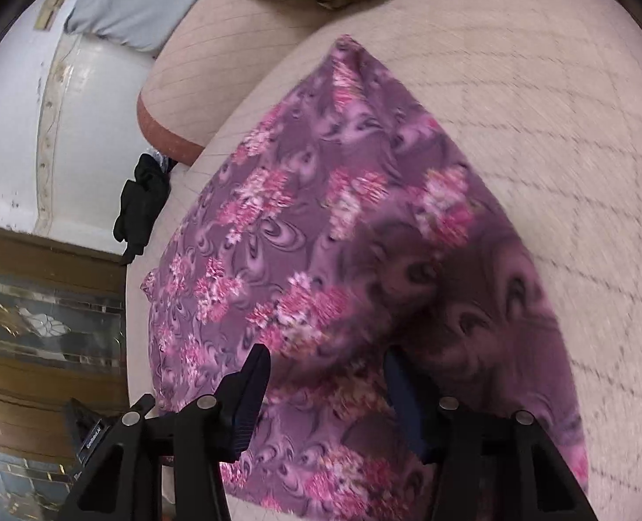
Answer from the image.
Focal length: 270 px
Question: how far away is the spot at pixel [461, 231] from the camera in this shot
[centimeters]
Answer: about 10.5 cm

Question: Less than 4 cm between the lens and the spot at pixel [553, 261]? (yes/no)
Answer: no

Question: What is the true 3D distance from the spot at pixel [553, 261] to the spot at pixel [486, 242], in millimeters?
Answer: about 32 mm

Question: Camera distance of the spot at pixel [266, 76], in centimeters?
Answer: about 38.5 cm

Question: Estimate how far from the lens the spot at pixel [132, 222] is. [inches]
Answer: about 22.3 in

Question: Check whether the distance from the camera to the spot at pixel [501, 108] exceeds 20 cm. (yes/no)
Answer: no

